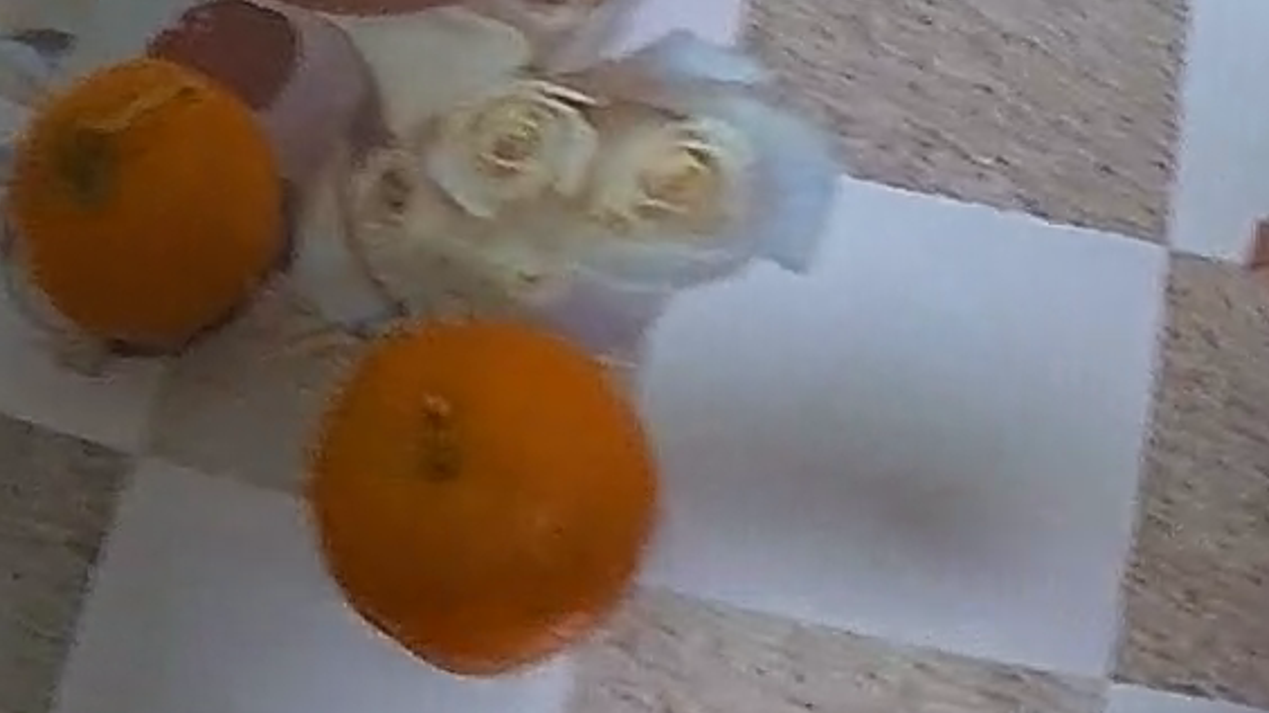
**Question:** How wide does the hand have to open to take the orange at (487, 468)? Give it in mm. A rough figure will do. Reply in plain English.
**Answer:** For the orange at (487, 468), the width is 39mm.

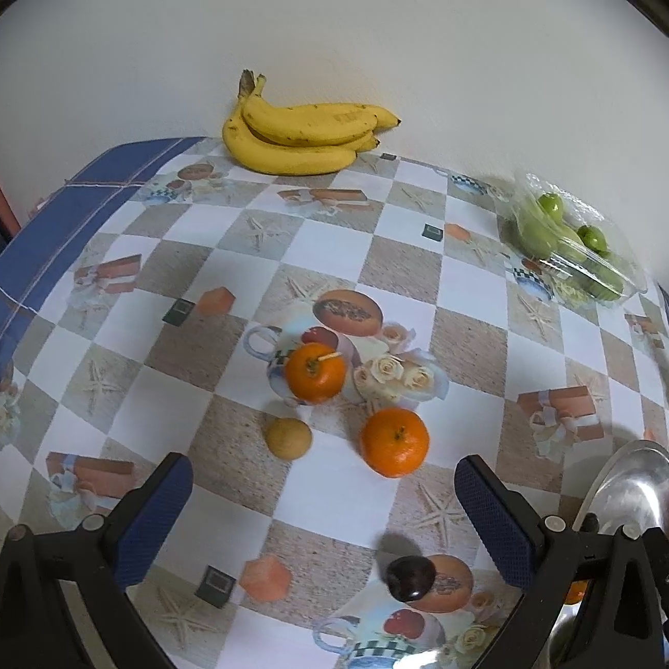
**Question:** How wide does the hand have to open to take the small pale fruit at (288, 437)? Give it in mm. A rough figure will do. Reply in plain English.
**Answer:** For the small pale fruit at (288, 437), the width is 27mm.

